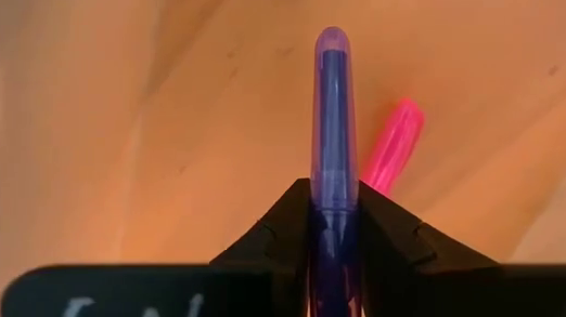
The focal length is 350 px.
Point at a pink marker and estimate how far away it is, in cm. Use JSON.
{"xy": [396, 144], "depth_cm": 13.1}
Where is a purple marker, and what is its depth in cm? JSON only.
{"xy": [335, 268], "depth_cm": 8.1}
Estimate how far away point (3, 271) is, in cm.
16.3
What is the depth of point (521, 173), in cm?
13.9
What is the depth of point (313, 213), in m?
0.085
